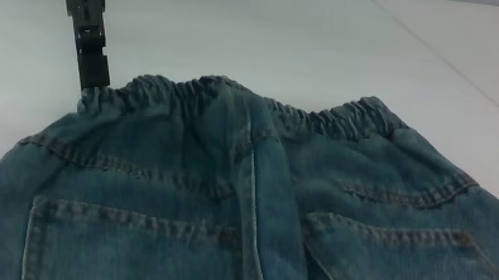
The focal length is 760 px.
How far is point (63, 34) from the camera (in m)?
0.632
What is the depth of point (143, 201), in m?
0.416
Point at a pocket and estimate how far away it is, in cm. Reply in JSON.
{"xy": [108, 271], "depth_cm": 36.3}
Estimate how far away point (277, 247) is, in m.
0.377
